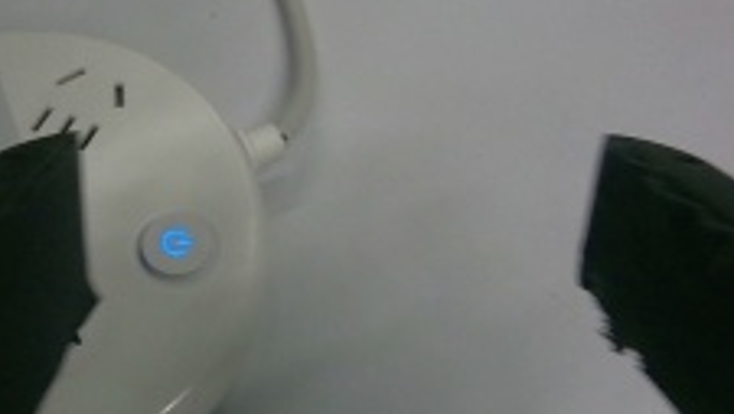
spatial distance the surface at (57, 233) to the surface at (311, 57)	150 millimeters.
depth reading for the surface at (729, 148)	240 millimeters.
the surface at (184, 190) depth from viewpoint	161 millimeters.
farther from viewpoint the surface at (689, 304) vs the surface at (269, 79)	The surface at (269, 79).
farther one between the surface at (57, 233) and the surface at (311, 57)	The surface at (311, 57).
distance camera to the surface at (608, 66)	248 millimeters.
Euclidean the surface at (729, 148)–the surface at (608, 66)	44 millimeters.
